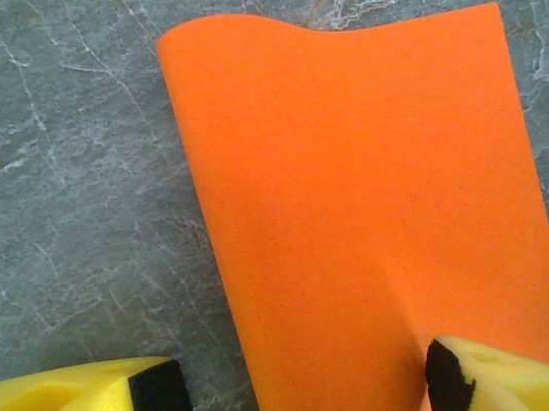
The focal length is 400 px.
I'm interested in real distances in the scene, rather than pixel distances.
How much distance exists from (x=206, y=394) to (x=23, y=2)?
9.5 centimetres

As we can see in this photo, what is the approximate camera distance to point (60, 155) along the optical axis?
0.087 m

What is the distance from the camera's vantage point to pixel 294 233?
8.6 centimetres

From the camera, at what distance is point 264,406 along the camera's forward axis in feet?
0.279

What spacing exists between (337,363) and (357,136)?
2.01 inches

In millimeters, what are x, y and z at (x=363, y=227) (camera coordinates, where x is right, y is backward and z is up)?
(20, -92, -5)

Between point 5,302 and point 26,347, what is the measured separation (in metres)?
0.011

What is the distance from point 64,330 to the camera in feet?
0.286

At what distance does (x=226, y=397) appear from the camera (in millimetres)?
92

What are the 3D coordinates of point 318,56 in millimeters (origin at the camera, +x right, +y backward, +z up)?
(10, -93, 34)

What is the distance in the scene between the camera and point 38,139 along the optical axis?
8.7 centimetres

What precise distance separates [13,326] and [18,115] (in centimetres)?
4.5

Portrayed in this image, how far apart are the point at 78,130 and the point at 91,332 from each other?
0.044 metres

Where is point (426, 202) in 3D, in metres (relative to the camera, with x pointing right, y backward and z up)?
(0.037, -0.096, 0.001)

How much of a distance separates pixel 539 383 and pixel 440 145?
55 mm

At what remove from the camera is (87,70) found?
0.289 feet

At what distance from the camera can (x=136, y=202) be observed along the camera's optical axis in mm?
89

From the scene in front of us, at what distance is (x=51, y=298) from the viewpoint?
0.285ft
